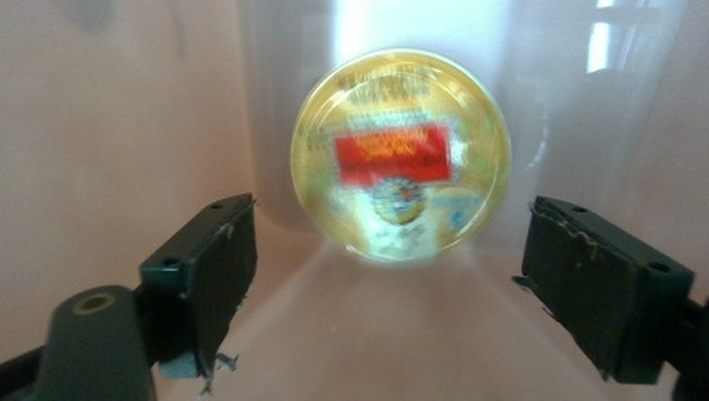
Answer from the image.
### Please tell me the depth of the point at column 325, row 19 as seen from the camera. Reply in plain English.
The depth of the point at column 325, row 19 is 5.5 in.

